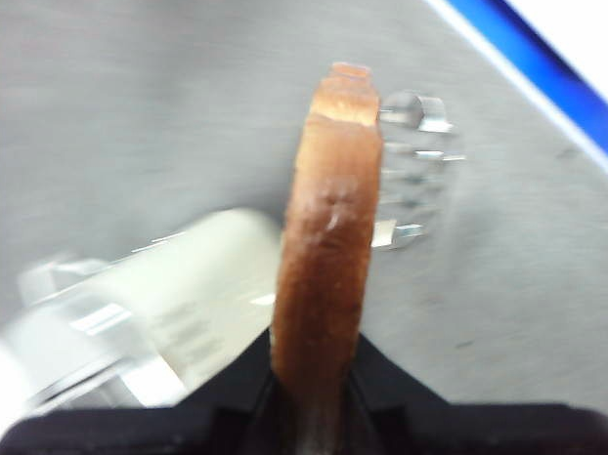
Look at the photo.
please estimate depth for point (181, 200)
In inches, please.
Maybe 16.2 inches.
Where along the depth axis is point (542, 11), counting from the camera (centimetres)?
About 24.4 centimetres from the camera.
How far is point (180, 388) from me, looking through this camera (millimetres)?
That's 233 millimetres.
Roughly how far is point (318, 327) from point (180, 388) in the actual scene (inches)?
They're about 7.0 inches apart.
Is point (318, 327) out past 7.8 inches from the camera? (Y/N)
N.
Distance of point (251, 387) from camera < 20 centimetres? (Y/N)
Y.
